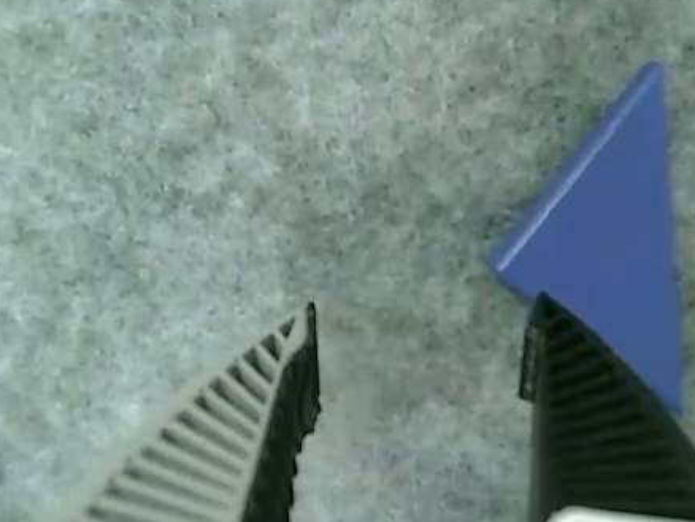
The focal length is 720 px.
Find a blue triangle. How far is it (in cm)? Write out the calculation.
Pixel: (592, 245)
Endpoints: (496, 248), (673, 236)
Apparent size = √((673 − 496)² + (248 − 236)²) = 177 px
Physical size ≈ 3.3 cm
Distance from the camera = focal length × physical size / apparent size = 720 × 3.3 / 177 = 13.4 cm
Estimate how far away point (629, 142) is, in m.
0.13
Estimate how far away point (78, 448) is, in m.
0.14
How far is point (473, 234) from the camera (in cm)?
14.0
